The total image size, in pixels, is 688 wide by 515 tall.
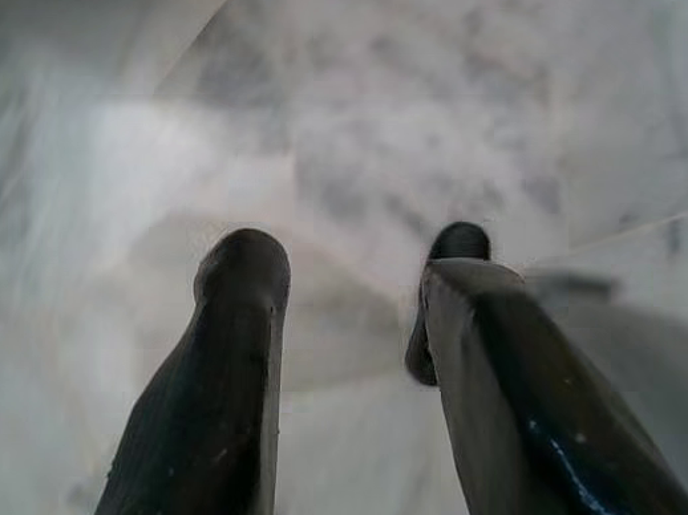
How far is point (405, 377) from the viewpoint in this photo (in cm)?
64.3

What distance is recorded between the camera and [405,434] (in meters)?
0.646

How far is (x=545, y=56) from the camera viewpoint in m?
0.626

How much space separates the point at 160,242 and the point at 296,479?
1.085ft

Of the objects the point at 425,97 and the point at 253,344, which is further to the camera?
the point at 425,97

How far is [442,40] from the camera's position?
62.6 centimetres

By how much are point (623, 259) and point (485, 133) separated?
0.215 metres

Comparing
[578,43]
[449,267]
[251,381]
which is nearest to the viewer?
[251,381]

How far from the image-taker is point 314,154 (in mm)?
634

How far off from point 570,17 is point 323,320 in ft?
1.488

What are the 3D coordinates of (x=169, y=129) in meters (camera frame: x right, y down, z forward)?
(-0.212, -0.155, 0.639)

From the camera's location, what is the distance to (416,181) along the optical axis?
63.4cm

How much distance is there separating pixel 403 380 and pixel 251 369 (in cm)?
60.0

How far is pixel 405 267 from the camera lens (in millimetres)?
638

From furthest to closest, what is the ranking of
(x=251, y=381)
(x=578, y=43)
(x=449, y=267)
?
(x=578, y=43), (x=449, y=267), (x=251, y=381)

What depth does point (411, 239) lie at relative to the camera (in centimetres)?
63.6

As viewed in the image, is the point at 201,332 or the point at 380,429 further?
the point at 380,429

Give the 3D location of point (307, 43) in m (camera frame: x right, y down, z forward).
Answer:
(-0.044, -0.254, 0.629)

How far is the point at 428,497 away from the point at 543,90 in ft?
1.624

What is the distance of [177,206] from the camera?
64.0 cm

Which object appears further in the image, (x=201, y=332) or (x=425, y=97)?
(x=425, y=97)

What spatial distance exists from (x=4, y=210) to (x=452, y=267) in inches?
27.95

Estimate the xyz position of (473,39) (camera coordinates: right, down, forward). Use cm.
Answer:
(15.0, -25.4, 62.6)
